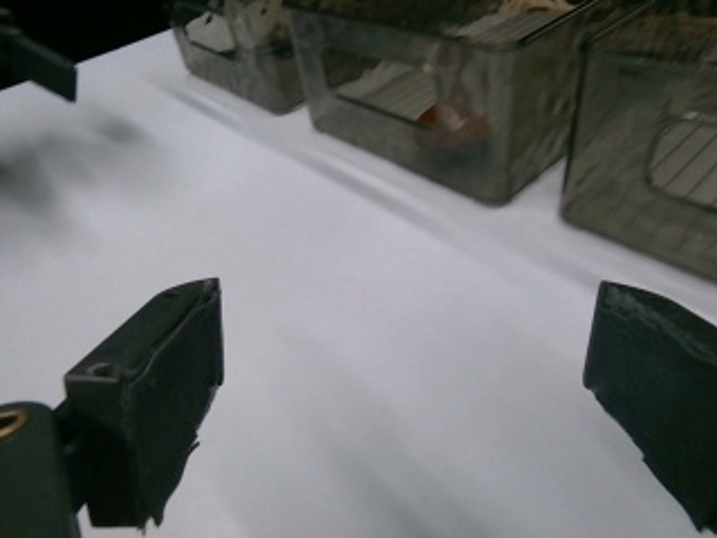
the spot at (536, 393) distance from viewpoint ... 6.3 inches
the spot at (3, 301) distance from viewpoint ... 9.5 inches
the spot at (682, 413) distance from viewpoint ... 2.8 inches
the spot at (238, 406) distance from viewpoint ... 6.9 inches
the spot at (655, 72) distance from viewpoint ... 6.3 inches
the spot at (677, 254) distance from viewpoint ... 7.4 inches
